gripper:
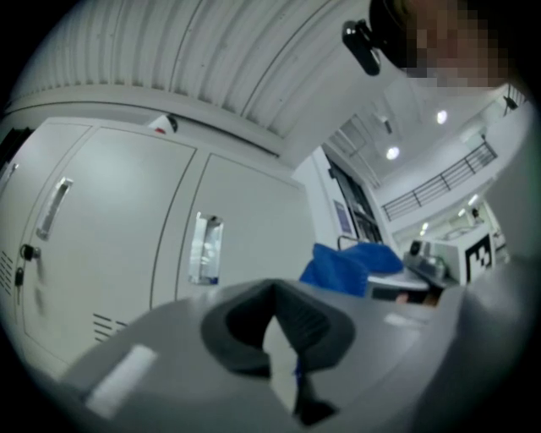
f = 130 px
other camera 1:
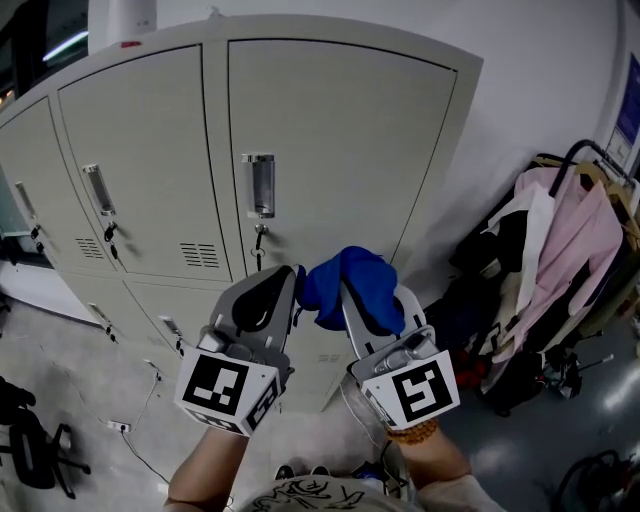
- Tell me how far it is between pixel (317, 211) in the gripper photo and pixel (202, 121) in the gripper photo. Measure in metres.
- 1.38 m
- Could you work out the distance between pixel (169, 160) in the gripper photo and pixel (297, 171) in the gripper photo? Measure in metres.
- 1.39 m
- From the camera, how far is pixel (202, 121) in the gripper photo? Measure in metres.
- 0.87 m
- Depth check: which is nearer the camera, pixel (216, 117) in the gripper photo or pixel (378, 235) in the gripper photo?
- pixel (216, 117) in the gripper photo
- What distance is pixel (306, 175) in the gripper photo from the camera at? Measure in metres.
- 1.50 m
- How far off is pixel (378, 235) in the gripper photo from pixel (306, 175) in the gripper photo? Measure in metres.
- 3.88 m
